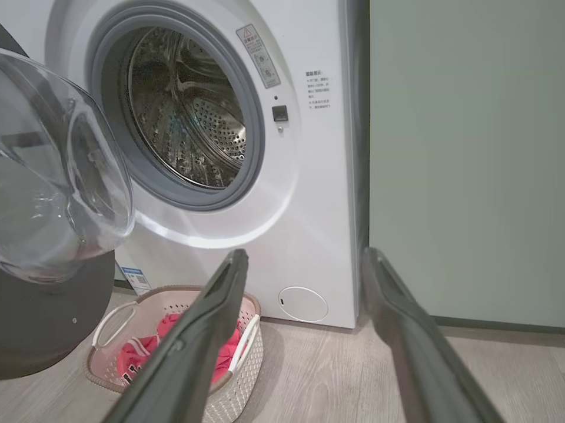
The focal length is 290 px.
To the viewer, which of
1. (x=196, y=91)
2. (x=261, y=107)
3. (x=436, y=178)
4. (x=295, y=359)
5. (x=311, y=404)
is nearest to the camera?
(x=436, y=178)

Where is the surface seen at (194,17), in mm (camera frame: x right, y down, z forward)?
(-124, -274, 432)

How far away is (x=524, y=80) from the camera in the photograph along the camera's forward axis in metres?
0.33

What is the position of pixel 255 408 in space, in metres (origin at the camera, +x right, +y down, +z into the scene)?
(-0.053, 0.383, 0.530)

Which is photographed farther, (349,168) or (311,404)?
(311,404)

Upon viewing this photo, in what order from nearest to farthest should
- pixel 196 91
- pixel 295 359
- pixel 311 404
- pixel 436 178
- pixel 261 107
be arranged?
pixel 436 178
pixel 261 107
pixel 311 404
pixel 295 359
pixel 196 91

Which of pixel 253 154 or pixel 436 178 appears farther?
pixel 253 154

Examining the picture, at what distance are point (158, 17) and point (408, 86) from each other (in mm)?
370

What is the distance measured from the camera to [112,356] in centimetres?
56.1

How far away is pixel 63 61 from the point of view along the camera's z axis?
537mm

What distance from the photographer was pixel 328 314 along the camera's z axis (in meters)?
0.62

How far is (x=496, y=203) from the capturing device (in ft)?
1.34

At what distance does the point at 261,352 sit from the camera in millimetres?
580

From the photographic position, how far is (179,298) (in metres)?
0.67

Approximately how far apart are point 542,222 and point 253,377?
569 mm

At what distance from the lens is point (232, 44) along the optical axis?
43.2cm

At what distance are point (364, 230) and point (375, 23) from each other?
0.32 m

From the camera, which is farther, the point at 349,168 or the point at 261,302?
the point at 261,302

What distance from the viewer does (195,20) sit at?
43.1 centimetres

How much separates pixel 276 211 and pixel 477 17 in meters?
0.39

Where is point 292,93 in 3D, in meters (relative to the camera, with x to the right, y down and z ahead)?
(0.016, -0.170, 0.431)

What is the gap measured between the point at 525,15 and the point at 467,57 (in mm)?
68

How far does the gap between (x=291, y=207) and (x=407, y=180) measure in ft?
0.64
